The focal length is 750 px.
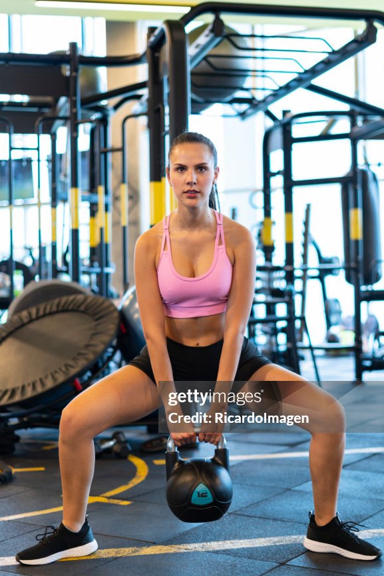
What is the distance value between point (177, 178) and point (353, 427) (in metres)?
2.66

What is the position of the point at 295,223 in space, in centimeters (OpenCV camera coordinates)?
(100, -62, 726)

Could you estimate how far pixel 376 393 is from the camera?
562cm

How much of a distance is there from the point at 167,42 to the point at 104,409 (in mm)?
2258

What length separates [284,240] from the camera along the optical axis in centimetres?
625

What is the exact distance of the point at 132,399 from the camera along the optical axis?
7.00ft

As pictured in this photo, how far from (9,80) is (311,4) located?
3091 mm

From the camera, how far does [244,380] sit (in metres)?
2.20

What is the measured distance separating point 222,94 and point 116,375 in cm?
410

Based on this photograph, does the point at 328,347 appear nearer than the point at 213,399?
No

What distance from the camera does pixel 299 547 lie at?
2282mm

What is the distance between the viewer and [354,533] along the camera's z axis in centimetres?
238

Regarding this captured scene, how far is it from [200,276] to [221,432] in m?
0.44

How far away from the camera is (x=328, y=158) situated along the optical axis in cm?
820

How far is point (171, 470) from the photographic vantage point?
2.02 meters

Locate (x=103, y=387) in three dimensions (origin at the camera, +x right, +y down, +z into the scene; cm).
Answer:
(-25, 28, 212)

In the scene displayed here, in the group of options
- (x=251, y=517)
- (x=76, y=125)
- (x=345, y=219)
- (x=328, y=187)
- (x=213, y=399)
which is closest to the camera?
(x=213, y=399)

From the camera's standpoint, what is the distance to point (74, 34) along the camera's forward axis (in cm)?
1009

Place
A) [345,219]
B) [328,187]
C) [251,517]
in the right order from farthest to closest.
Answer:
[328,187] > [345,219] > [251,517]

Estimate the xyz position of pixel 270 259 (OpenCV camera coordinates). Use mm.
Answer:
(700, -255, 6717)

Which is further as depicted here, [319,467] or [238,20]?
[238,20]

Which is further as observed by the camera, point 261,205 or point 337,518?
point 261,205

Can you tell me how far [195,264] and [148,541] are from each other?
0.90 meters
